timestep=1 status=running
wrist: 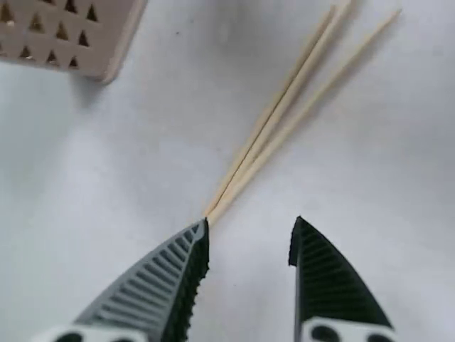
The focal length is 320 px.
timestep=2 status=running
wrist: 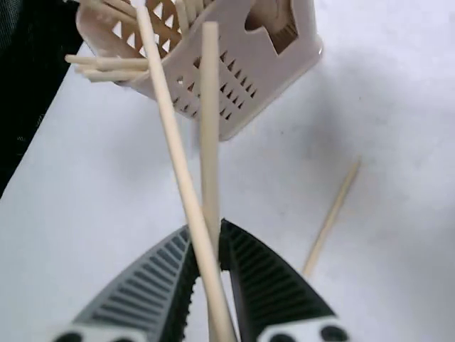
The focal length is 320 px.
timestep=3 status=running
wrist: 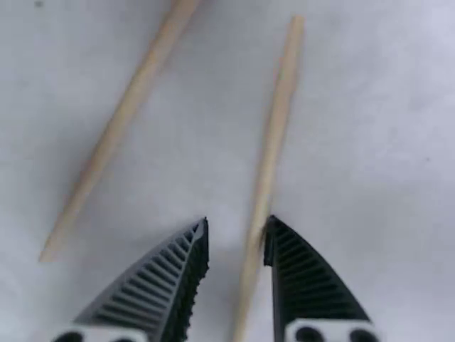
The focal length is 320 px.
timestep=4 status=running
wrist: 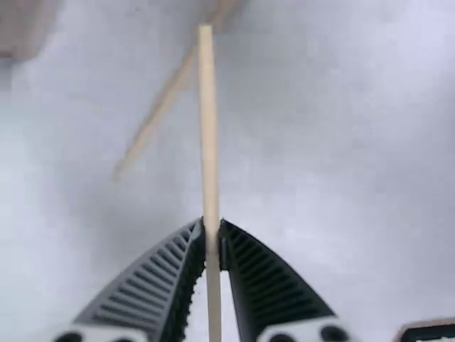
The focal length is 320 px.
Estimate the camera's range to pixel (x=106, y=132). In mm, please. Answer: 179 mm
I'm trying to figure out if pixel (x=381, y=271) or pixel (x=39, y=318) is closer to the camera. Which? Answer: pixel (x=381, y=271)
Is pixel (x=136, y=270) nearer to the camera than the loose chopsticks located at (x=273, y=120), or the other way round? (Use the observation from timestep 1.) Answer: pixel (x=136, y=270)
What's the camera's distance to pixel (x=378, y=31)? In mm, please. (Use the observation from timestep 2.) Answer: 282 mm
